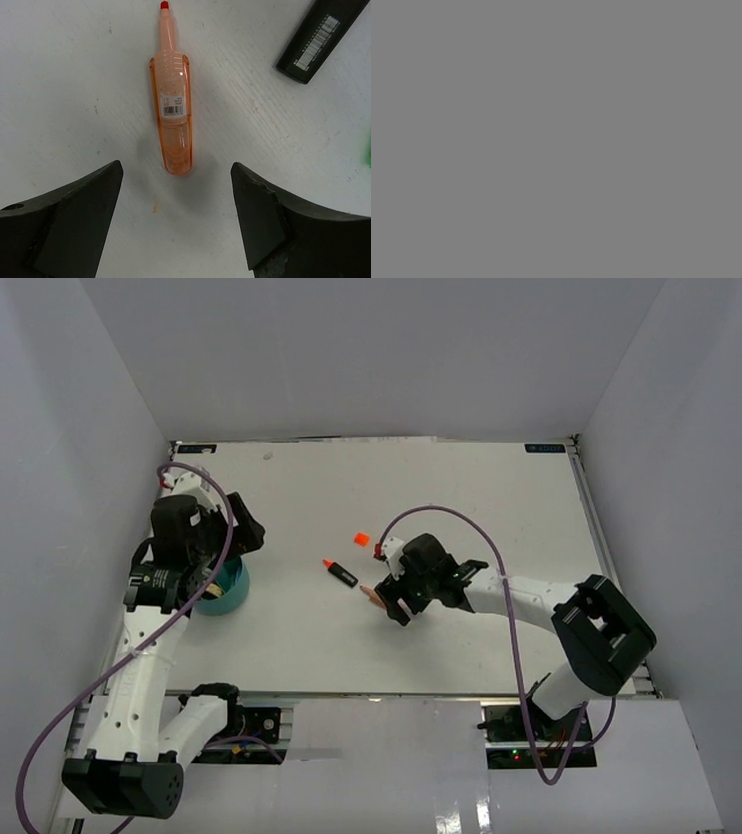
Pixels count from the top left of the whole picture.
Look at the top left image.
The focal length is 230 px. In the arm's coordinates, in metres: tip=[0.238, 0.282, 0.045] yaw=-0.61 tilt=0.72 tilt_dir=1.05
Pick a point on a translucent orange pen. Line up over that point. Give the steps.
Translucent orange pen: pixel (172, 116)
Spot straight below the gripper: (178, 161)
Gap right in the image ≈ -0.003 m
Gap up in the image ≈ 0.033 m
Image right, in the arm's axes = (cos(yaw), sin(yaw)) = (cos(-0.61), sin(-0.61)) = (0.820, -0.573)
Image up, in the arm's axes = (-sin(yaw), cos(yaw)) = (0.573, 0.820)
Move = gap right · image right + gap up · image up = -0.003 · (0.820, -0.573) + 0.033 · (0.573, 0.820) = (0.016, 0.029) m
New position = tip + move = (0.238, 0.282) + (0.016, 0.029) = (0.254, 0.311) m
Length of the move = √(0.016² + 0.029²) = 0.033 m
Already lined up (within 0.02 m)? 0.033 ≥ 0.02, so no
